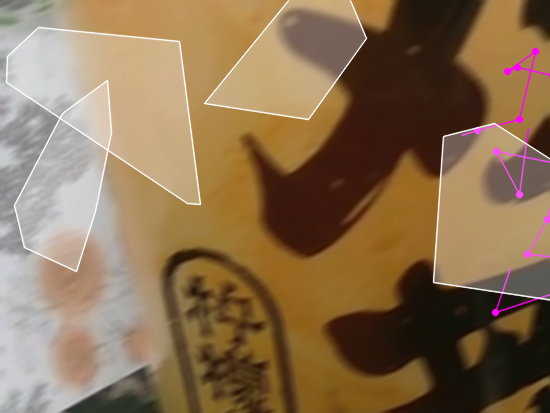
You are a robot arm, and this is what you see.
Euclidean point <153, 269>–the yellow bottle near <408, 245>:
23 mm
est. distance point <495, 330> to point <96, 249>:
361 mm
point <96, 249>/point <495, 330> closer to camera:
Point <495, 330>
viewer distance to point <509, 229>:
55 mm
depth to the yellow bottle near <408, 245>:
56 mm
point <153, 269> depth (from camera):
67 mm
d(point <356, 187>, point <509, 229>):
12 mm
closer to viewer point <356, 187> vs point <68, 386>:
Point <356, 187>
